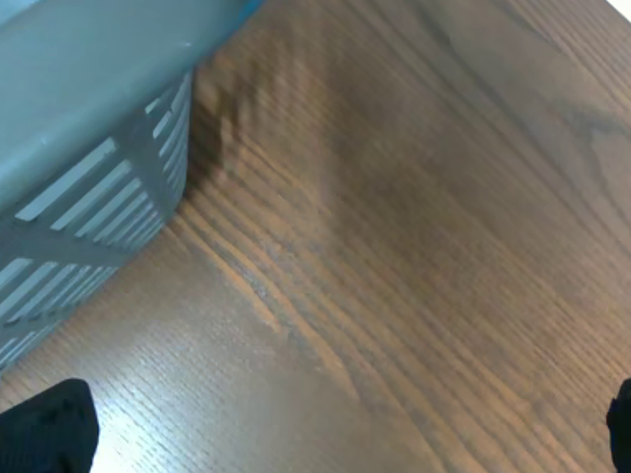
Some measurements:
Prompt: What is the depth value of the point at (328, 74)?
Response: 0.363 metres.

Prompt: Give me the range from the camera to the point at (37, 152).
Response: 0.084 metres.

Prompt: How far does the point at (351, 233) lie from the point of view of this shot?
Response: 0.348 metres.

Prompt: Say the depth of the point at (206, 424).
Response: 0.322 metres.

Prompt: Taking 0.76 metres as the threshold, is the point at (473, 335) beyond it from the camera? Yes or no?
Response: No.

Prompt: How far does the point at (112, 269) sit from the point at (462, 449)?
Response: 0.235 metres.

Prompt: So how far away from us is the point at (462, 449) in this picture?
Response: 0.336 metres.

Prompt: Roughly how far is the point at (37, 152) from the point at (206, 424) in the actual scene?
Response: 0.269 metres.

